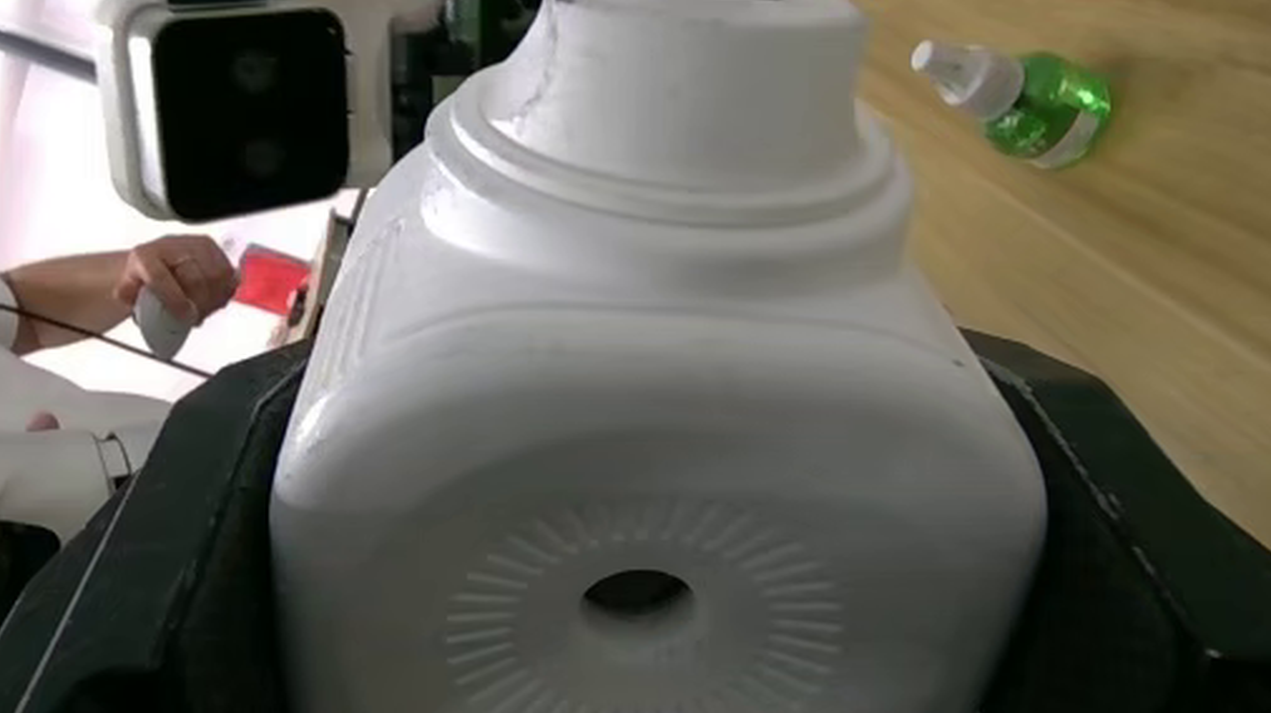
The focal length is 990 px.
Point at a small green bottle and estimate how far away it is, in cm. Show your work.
Pixel: (1043, 106)
Edges: (917, 47), (1097, 137)
Size in the image = √((1097 − 917)² + (137 − 47)²) = 201 px
True size ≈ 8.1 cm
Depth = focal length × true size / size in the image = 990 × 8.1 / 201 = 39.9 cm
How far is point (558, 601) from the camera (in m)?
0.071
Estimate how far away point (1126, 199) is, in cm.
37.4
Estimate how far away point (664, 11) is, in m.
0.062
